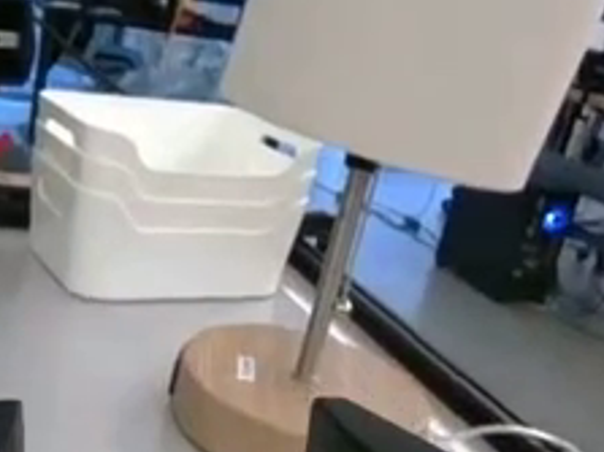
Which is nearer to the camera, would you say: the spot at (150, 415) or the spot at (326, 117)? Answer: spot at (326, 117)
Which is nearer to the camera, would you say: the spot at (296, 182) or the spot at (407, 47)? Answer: spot at (407, 47)
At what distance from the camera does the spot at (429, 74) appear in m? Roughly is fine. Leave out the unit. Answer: 0.39
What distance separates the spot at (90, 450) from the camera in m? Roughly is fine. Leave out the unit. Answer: 0.43
